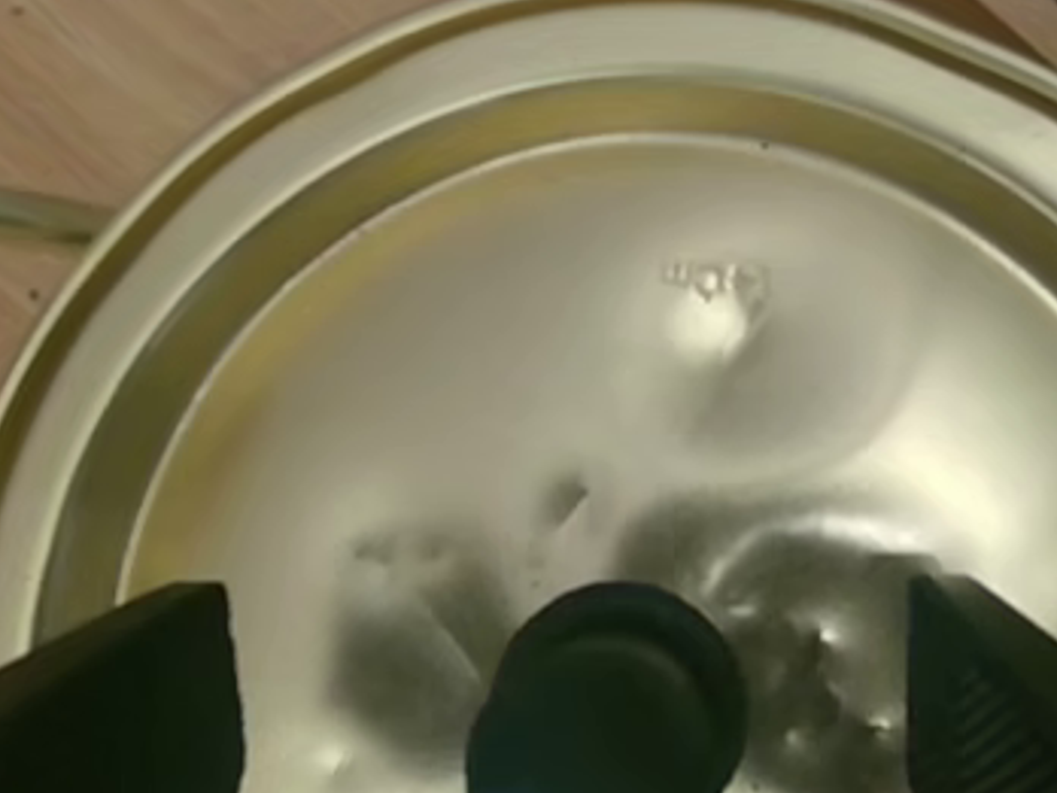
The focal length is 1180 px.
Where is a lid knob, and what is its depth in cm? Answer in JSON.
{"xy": [602, 736], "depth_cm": 10.8}
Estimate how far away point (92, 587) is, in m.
0.145
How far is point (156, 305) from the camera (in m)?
0.142
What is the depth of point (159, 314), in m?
0.142
